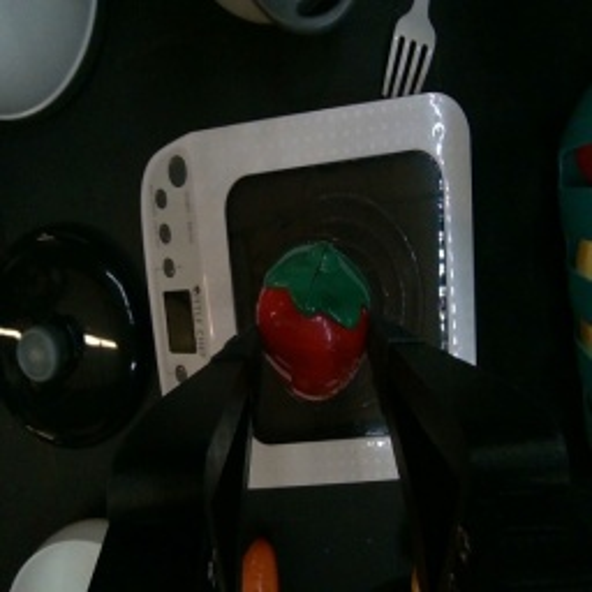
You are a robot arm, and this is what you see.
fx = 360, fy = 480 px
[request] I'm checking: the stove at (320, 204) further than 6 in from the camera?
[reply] yes
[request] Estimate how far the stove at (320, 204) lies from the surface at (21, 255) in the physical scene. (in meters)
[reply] 0.188 m
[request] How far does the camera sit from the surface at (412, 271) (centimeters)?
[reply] 19.5 cm
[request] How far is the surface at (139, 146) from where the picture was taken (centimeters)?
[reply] 22.3 cm
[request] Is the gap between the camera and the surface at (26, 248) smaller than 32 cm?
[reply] yes
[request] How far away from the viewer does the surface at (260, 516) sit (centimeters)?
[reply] 23.8 cm
